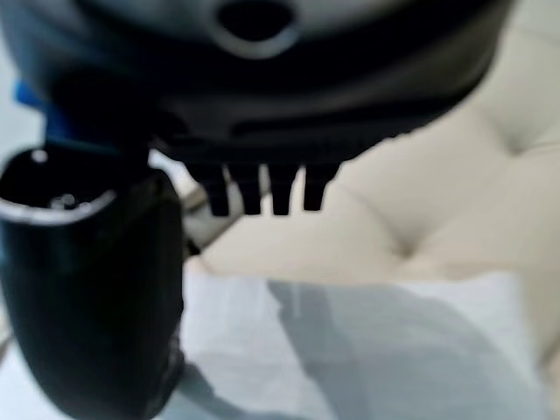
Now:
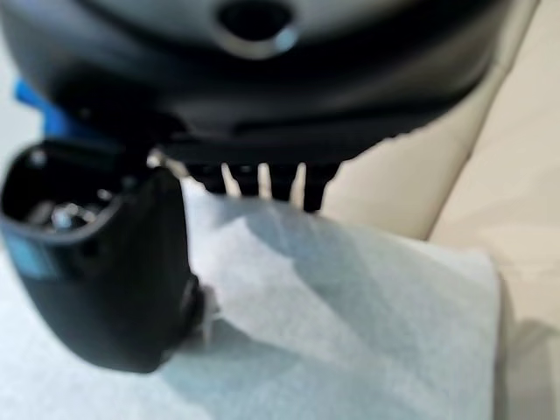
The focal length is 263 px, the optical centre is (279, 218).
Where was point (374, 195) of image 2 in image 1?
[503, 264]
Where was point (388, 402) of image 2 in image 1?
out of view
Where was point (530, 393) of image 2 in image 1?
out of view
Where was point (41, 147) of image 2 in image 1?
on the gripper
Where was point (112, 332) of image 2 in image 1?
on the gripper
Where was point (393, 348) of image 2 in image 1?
out of view
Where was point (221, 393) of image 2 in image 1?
out of view
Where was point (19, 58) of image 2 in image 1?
on the gripper
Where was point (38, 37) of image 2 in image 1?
on the gripper
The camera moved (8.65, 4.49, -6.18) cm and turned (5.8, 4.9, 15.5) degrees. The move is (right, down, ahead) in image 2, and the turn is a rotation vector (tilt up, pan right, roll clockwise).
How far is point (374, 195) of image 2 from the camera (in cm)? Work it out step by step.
In image 1: (503, 264)
Lens distortion: small
Without the rotation = (503, 264) rotated by (-5.8, -4.9, -15.5) degrees = (476, 232)
Parallax in x = 476 − 374 = 102 px
Pixels from centre = 476 − 279 = 197 px
Depth = (focal length × move right − pixels from centre × move ahead) / parallax = (263 × 8.65 − 197 × (-6.18)) / 102 = (2274.95 − (-1217.46)) / 102 = 3492.41 / 102 = 34.2 cm
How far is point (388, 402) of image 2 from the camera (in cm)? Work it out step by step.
In image 1: out of view, so can't triangulate
Depth ≈ 11.3 cm
